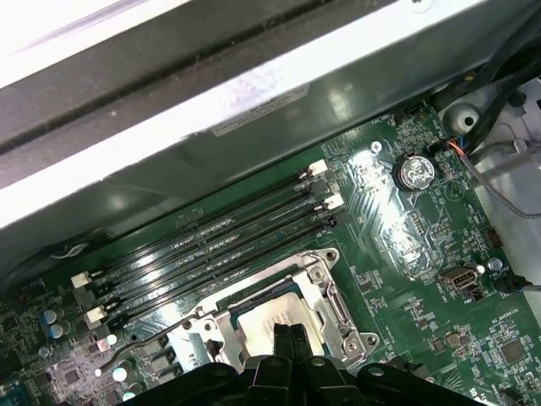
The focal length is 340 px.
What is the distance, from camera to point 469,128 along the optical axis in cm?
21.4

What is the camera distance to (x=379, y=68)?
0.108 metres

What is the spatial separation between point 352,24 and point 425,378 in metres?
0.206

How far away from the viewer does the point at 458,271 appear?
19.1 cm

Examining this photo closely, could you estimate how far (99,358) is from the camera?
0.638ft

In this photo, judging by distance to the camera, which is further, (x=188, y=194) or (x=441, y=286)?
(x=441, y=286)

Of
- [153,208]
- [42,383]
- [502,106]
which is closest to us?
[153,208]

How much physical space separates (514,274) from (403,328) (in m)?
0.084

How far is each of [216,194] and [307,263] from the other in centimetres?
6.7

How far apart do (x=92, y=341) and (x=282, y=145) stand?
0.518ft

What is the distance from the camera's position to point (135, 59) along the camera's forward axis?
0.049 meters

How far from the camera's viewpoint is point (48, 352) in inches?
7.61

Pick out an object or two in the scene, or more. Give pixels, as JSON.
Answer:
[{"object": "thin wire locking lever", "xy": [149, 340]}]

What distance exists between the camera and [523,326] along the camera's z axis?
19.9 cm

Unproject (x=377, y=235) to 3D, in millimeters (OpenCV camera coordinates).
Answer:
(63, 17, 199)

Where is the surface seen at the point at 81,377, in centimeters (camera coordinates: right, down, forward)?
(-11.1, 10.0, 19.4)

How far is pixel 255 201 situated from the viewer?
0.644 ft

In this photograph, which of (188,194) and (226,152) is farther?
(188,194)
